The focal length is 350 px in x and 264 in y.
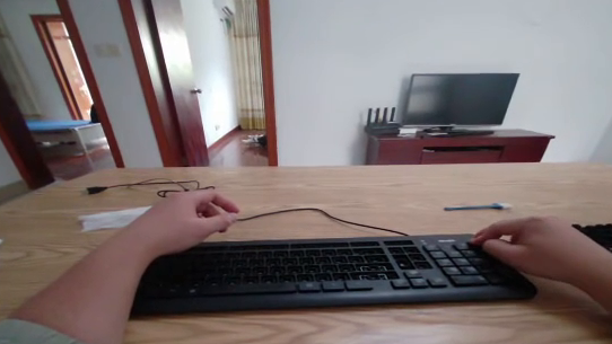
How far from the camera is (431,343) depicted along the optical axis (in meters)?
0.26

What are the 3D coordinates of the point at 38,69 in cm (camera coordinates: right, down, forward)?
(-407.1, -195.4, 588.7)

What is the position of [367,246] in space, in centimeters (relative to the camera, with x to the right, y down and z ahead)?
(7.6, 12.0, 41.5)

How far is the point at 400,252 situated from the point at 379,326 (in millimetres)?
140

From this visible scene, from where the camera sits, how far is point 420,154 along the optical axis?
8.016ft

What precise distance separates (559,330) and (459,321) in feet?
0.27

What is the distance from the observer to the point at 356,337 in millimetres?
265

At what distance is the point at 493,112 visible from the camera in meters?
2.67

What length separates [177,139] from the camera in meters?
3.01

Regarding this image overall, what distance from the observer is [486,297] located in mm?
323

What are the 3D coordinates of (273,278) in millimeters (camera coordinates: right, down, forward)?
(-34, 146, 342)

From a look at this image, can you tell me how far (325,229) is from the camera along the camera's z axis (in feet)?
1.65

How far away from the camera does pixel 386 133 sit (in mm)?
2523

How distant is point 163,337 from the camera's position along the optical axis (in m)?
0.26
